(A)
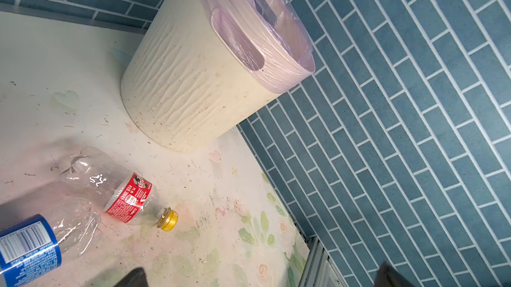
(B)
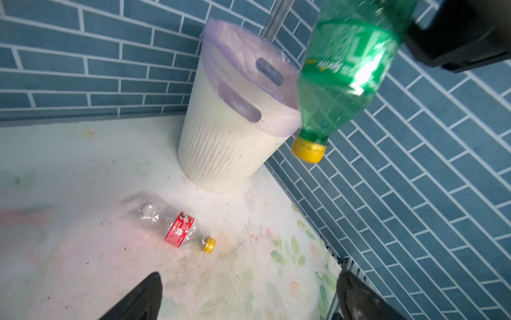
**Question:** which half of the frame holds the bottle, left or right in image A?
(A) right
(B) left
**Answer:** B

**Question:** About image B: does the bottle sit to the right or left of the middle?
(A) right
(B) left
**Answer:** A

